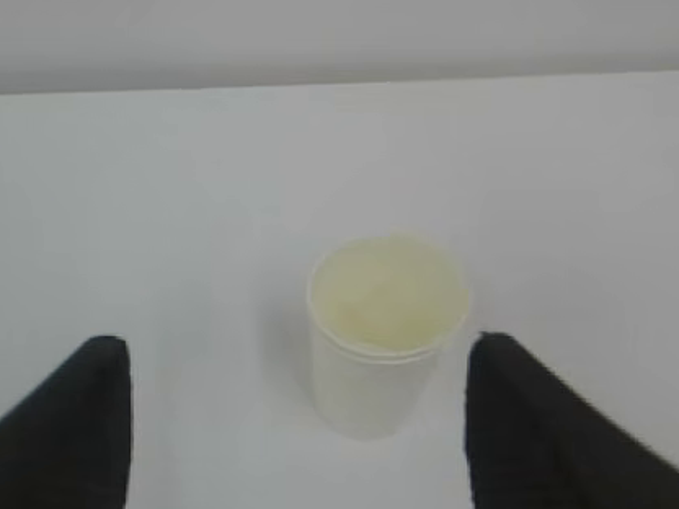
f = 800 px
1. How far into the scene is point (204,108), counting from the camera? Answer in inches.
21.5 in
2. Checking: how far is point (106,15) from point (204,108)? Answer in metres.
0.090 m
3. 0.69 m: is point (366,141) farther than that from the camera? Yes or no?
no
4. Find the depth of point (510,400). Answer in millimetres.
104 mm
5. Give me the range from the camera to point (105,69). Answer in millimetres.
557 mm
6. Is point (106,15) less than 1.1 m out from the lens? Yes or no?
yes
